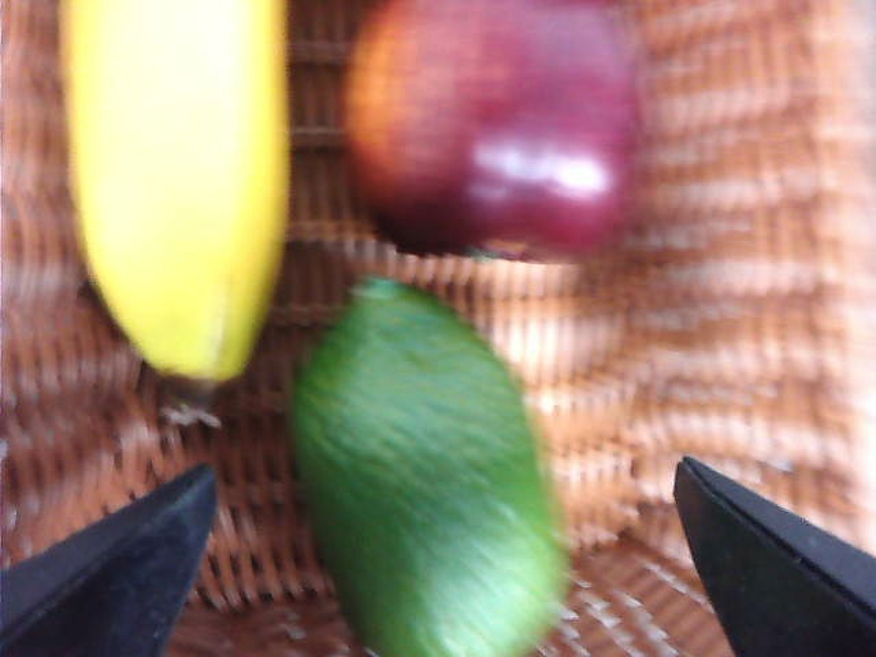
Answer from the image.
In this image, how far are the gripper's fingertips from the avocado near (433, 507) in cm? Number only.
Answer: 1.1
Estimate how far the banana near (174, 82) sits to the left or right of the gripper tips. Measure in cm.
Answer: 5.3 to the left
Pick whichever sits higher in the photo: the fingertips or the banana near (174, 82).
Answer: the banana near (174, 82)
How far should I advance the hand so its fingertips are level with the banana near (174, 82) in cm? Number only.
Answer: 2.1
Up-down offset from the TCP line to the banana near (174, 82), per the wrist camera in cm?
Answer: 7.3 up
